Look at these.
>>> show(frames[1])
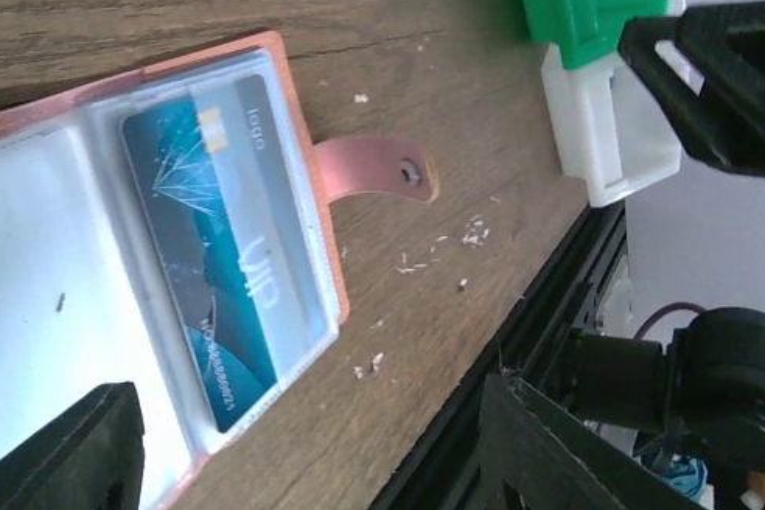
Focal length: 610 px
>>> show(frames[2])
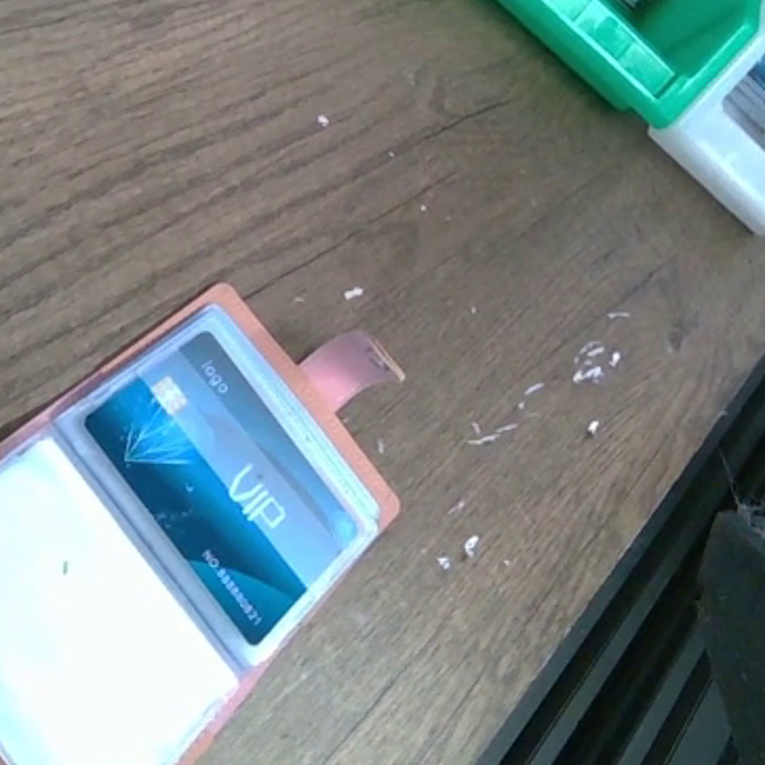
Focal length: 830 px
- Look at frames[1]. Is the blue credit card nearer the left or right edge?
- left
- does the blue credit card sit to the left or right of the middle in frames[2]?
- left
